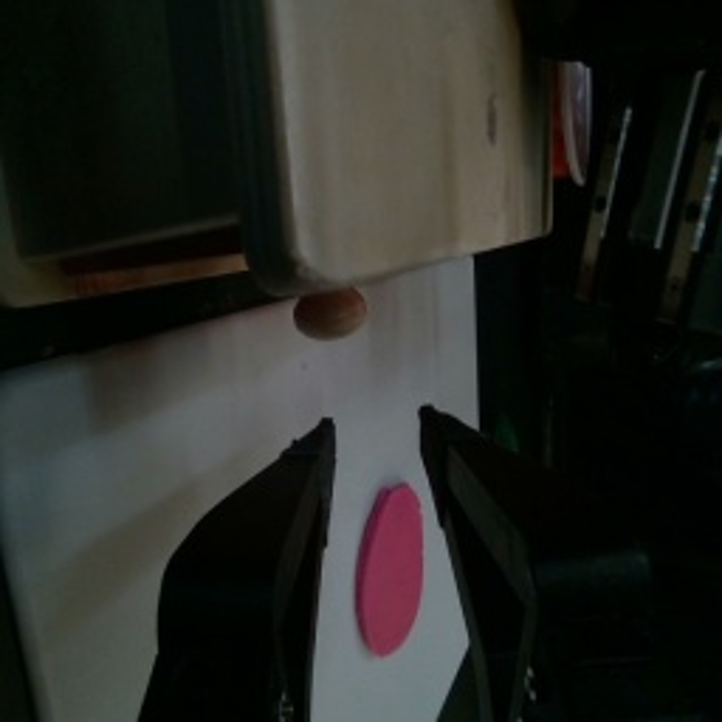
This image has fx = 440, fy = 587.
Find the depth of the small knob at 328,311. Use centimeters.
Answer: 14.1cm
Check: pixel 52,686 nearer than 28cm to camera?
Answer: yes
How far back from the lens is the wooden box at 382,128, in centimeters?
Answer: 6.5cm
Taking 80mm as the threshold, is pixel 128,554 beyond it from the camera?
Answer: yes
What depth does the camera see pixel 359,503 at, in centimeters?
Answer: 26.1cm
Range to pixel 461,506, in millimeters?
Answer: 107mm
